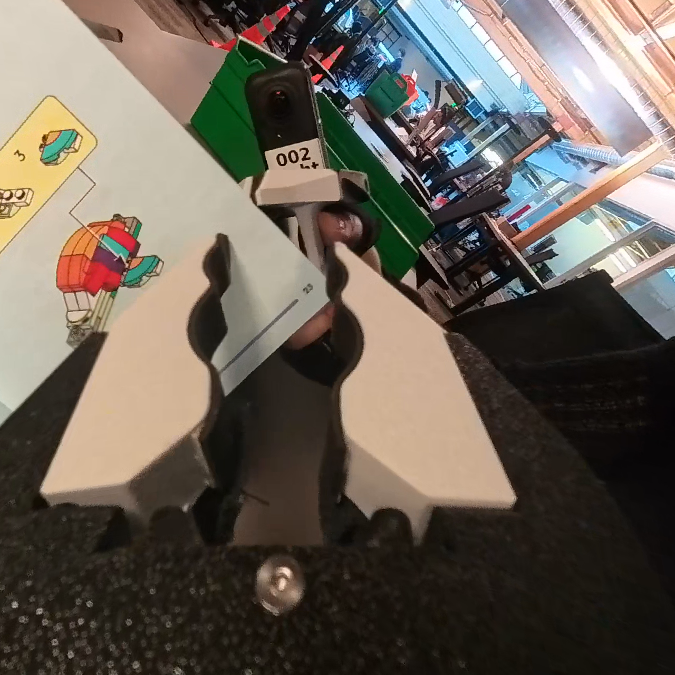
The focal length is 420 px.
### I need to know if the spot at (249, 18) is closer than 60 inches to the camera.
no

### In this photo, does the spot at (7, 403) lie less than 4 inches from the point the shot was taken from?
no

### Which sits closer to the camera, the spot at (357, 457) or the spot at (283, 396), in this frame?
the spot at (357, 457)

### The spot at (496, 230) — depth?
167.6 inches

### What's the distance to the spot at (212, 307) from the camera position?
3.9 inches

